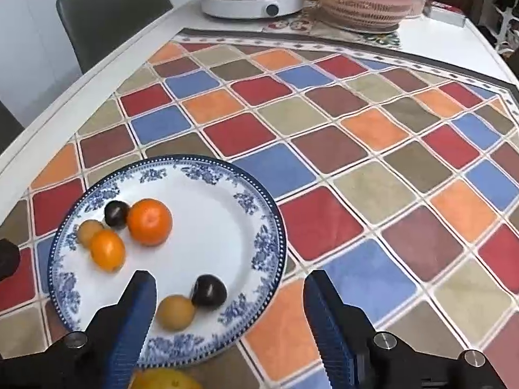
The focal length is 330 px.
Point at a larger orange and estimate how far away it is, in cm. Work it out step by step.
Position in the image: (149, 218)
Endpoints: (128, 211), (169, 232)
Size in pixels = √((169 − 128)² + (232 − 211)²) = 46 px
Physical size ≈ 4.0 cm
Distance from the camera = focal length × physical size ÷ size in pixels = 330 × 4.0 ÷ 46 = 28.7 cm
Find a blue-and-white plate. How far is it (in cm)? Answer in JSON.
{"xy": [229, 232], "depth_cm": 29.0}
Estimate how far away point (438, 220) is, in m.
0.278
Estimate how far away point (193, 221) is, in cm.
30.2
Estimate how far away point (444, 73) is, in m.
0.476
